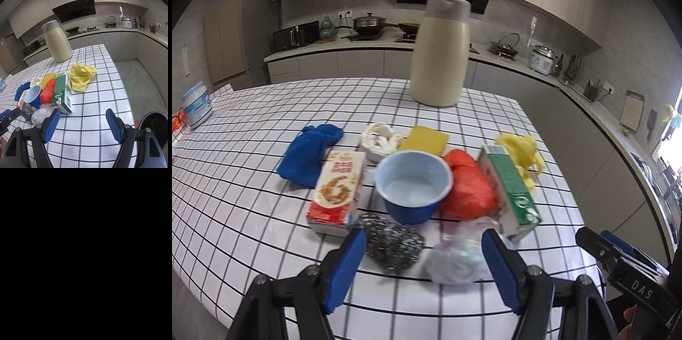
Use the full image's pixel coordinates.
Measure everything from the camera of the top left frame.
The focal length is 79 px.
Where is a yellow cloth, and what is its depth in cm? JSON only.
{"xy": [81, 76], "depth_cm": 26.6}
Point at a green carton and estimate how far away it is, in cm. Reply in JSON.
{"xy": [62, 92], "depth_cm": 19.8}
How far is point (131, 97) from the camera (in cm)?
106.5
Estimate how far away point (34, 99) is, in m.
0.22
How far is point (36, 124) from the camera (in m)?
0.17
